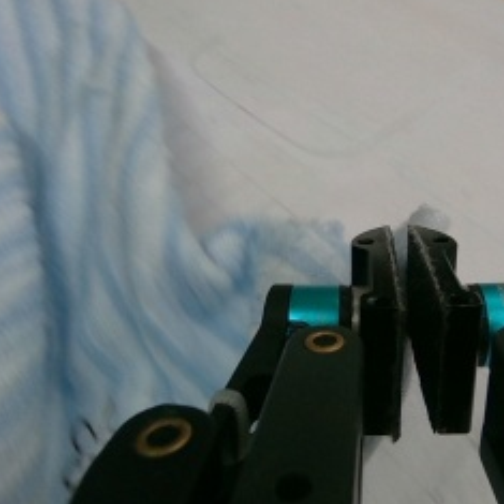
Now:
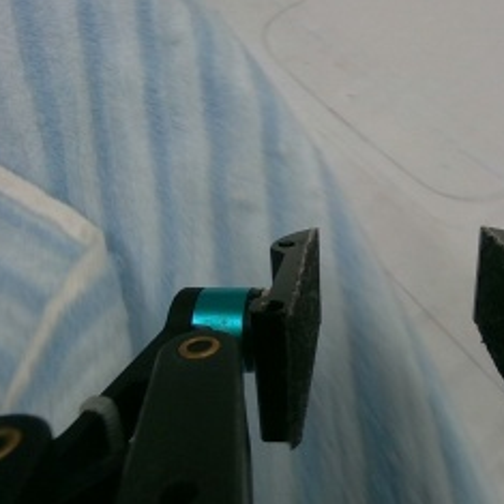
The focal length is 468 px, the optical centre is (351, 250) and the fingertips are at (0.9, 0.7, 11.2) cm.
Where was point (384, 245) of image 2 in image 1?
[272, 183]
